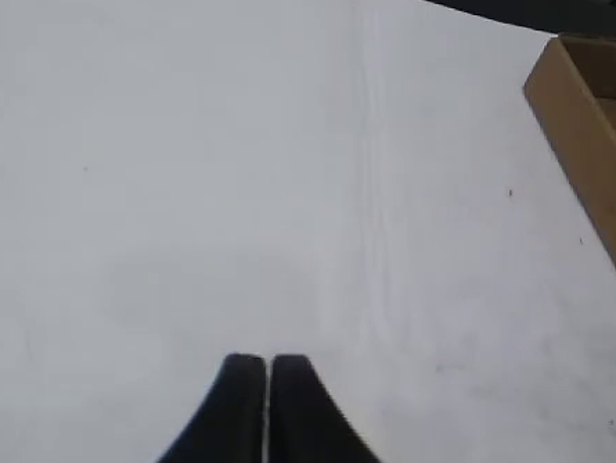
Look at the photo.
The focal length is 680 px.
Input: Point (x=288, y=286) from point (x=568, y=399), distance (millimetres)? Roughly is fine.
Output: 128 mm
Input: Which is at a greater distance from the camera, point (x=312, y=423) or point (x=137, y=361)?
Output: point (x=137, y=361)
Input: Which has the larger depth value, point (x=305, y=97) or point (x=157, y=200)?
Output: point (x=305, y=97)
